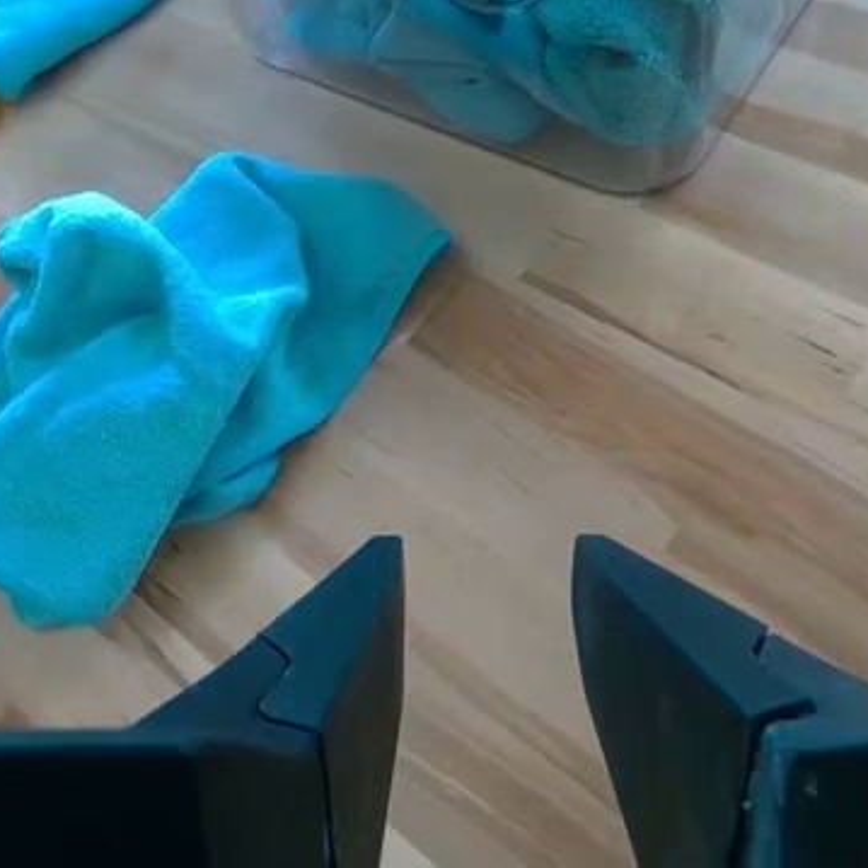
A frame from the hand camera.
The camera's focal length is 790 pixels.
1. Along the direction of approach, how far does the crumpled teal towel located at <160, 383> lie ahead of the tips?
15.3 cm
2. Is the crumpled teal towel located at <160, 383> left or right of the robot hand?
left
